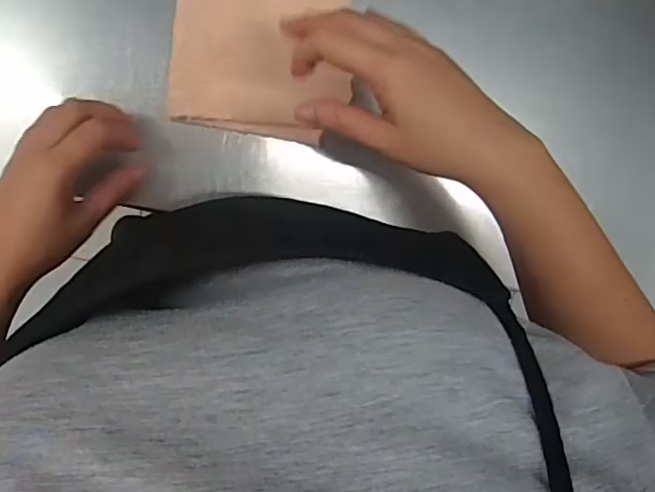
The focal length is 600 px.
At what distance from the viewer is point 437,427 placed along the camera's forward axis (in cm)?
17.5

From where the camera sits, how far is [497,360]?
7.52 inches

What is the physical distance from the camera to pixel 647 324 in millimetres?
319

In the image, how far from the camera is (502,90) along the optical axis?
66.1 cm

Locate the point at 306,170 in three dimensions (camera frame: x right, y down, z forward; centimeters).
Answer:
(-1.5, -5.7, 44.7)

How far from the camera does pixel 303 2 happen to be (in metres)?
0.406

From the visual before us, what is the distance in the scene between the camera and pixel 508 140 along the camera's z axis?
0.997 ft

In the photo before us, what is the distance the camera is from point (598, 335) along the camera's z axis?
0.300 metres

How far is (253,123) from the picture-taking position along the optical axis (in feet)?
1.352

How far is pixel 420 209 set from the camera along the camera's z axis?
17.35 inches
